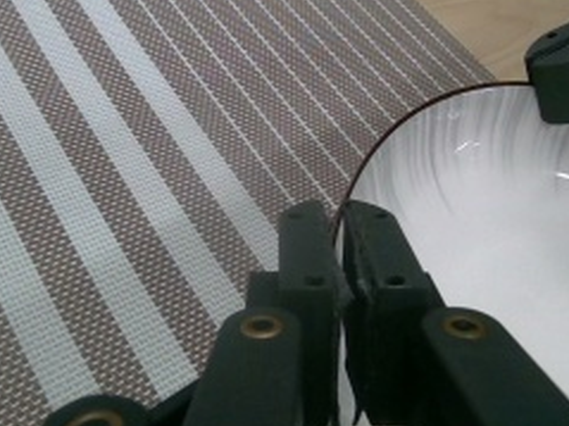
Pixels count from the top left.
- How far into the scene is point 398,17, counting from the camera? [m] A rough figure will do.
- 0.26m.
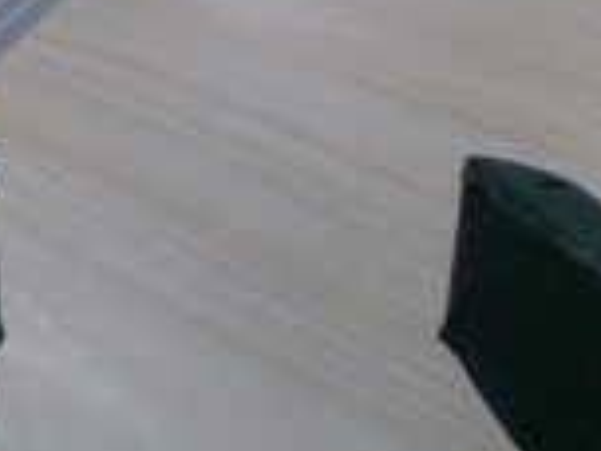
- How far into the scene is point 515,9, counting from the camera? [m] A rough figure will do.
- 0.35m.
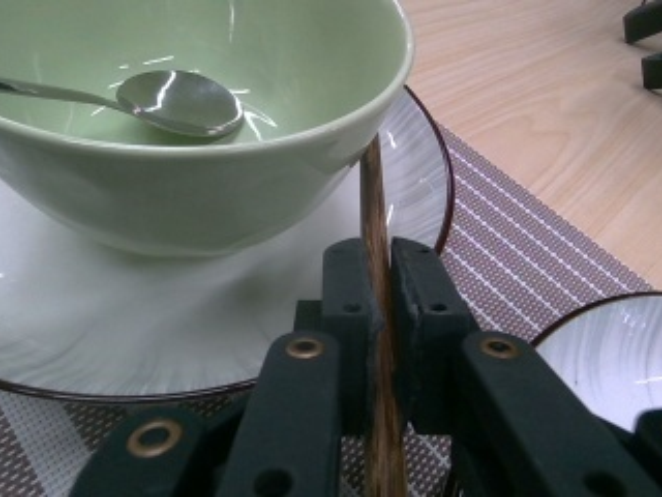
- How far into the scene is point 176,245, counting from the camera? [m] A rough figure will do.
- 0.11m.
